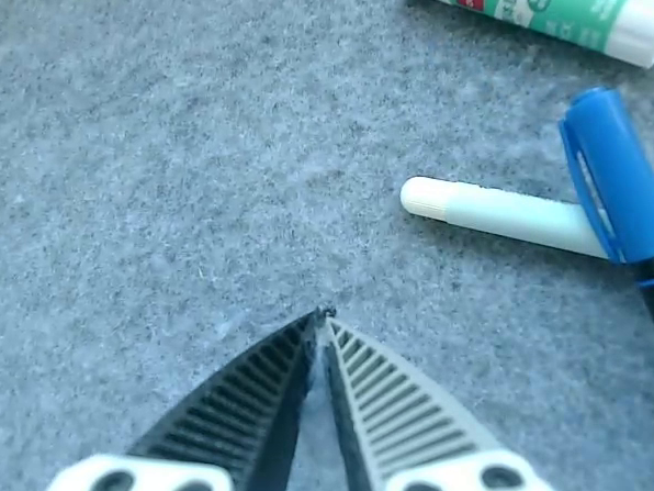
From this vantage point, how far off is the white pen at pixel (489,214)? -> 13.4cm
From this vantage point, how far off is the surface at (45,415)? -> 18.8cm
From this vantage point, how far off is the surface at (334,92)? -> 17.1cm
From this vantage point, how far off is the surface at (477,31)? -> 15.6cm
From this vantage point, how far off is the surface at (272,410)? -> 9.8cm
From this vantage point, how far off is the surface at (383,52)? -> 16.7cm
